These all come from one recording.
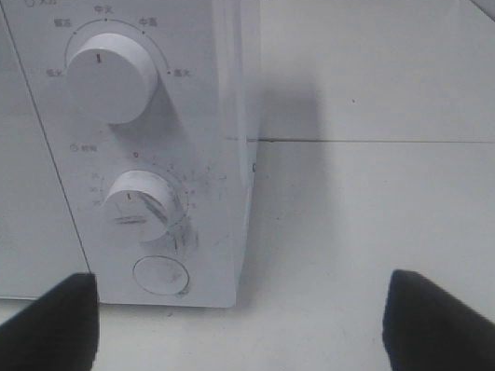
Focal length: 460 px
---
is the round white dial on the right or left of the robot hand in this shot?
left

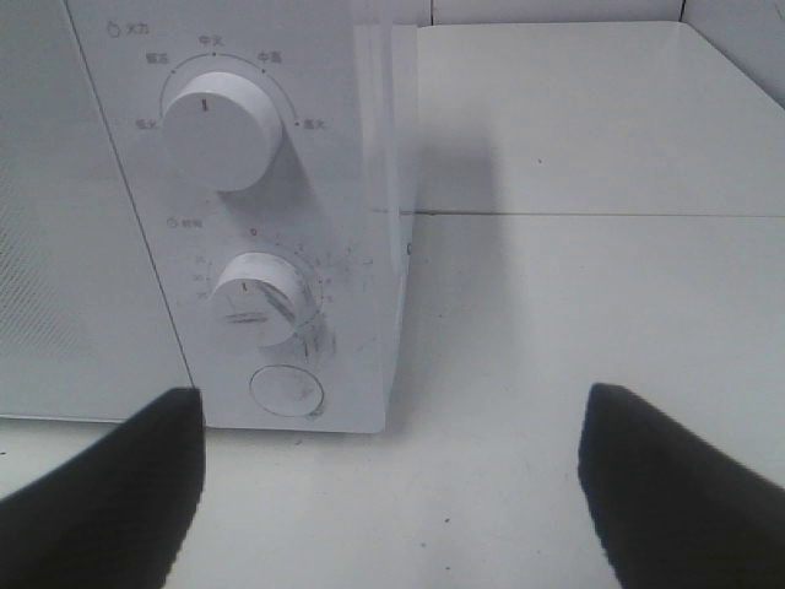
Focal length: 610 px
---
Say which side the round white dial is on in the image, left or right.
left

